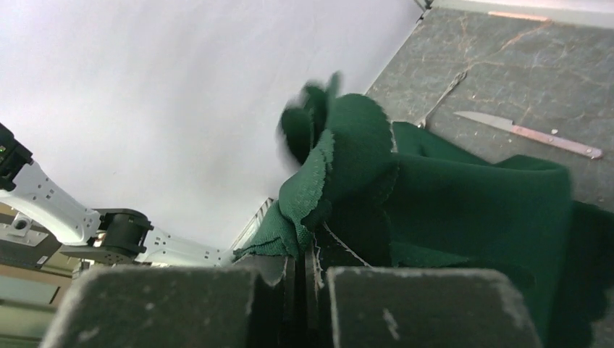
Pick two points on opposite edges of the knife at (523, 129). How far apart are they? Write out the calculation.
Real size ≈ 20.9 cm
Endpoints: (466, 111), (602, 156)
Size in the image = sqrt((602 - 466)^2 + (156 - 111)^2) = 143 px
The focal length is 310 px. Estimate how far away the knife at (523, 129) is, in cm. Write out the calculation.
Distance = focal length * real size / size in the image = 310 * 20.9 / 143 = 45.3 cm
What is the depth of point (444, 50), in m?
0.667
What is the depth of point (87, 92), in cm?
74.1
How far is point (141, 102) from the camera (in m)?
0.786
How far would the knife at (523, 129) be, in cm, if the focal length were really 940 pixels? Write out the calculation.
Distance = focal length * real size / size in the image = 940 * 20.9 / 143 = 137.4 cm
